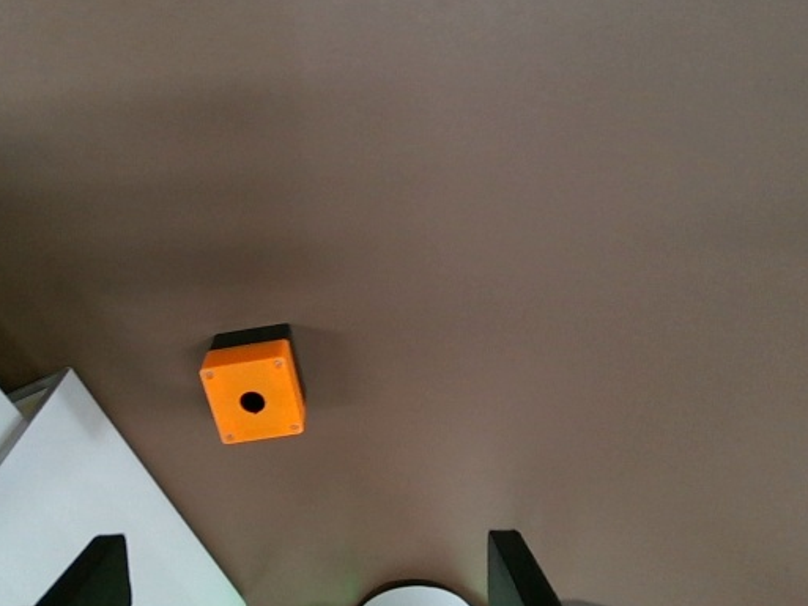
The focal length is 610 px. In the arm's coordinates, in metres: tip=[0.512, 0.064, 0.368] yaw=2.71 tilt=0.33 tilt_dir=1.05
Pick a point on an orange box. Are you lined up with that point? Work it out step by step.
Orange box: at (252, 384)
Spot straight below the gripper: (343, 199)
Gap right in the image ≈ -0.076 m
Gap up in the image ≈ -0.139 m
Image right, in the arm's axes = (cos(yaw), sin(yaw)) = (cos(2.71), sin(2.71)) = (-0.908, 0.418)
Image up, in the arm's axes = (-sin(yaw), cos(yaw)) = (-0.418, -0.908)
Move = gap right × image right + gap up × image up = -0.076 × (-0.908, 0.418) + (-0.139) × (-0.418, -0.908) = (0.127, 0.094) m
Goal = tip + move = (0.512, 0.064) + (0.127, 0.094) = (0.639, 0.158) m
Distance to move = √(0.127² + 0.094²) = 0.158 m
Lined up (within 0.02 m)? 0.158 ≥ 0.02, so no
